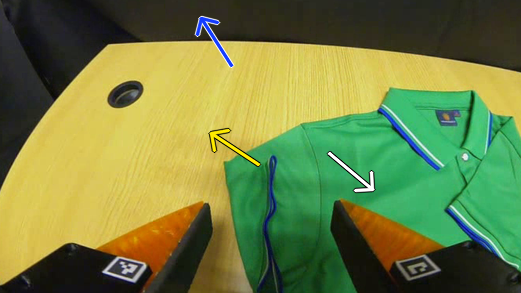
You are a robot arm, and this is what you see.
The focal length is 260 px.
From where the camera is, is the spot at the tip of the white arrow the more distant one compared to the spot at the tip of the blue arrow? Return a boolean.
false
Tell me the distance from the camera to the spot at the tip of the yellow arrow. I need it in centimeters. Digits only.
25.3
